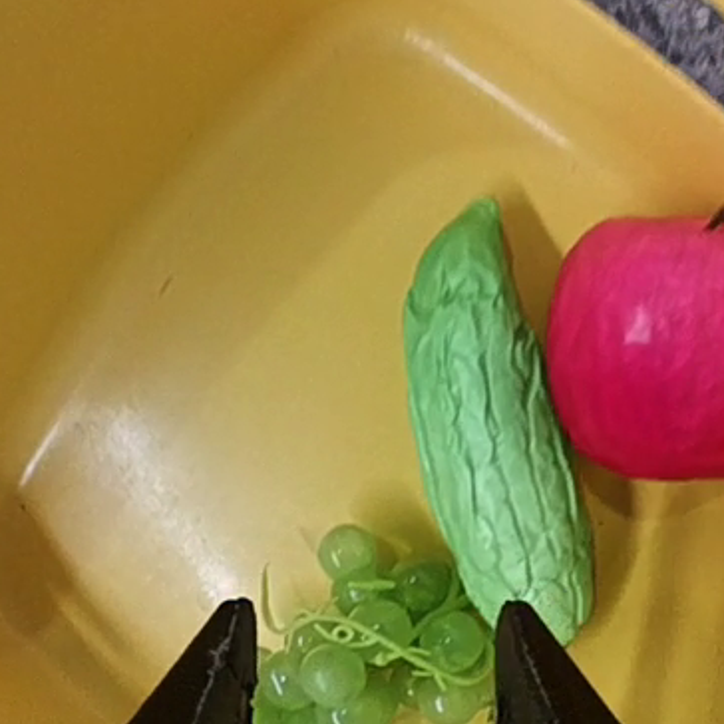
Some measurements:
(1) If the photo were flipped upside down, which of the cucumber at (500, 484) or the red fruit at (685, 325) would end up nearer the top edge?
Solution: the cucumber
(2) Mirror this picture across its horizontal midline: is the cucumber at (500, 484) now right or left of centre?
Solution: right
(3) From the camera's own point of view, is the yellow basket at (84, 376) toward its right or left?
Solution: left
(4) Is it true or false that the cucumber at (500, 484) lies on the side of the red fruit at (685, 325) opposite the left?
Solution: false
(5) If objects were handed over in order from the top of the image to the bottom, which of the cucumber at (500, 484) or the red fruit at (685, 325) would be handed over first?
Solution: the red fruit
